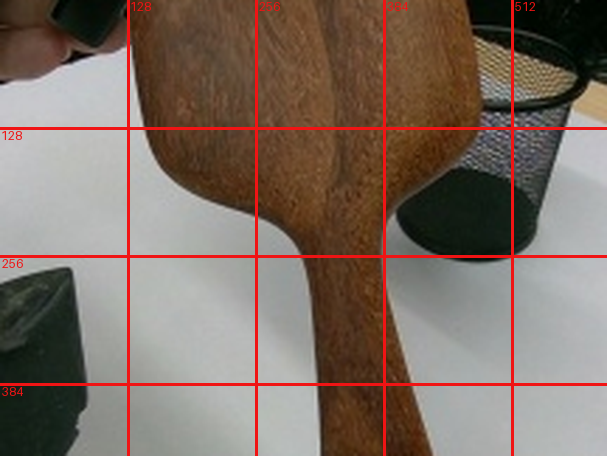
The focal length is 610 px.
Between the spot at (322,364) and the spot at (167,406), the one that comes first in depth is the spot at (322,364).
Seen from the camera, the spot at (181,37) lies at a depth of 0.143 m.
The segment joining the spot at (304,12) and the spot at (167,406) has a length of 0.189 m.
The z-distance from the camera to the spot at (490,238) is 0.326 m.
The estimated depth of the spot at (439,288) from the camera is 0.320 m.
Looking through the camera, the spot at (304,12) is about 0.142 m away.
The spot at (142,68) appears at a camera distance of 0.146 m.
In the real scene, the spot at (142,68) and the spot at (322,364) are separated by 0.080 m, point to point.
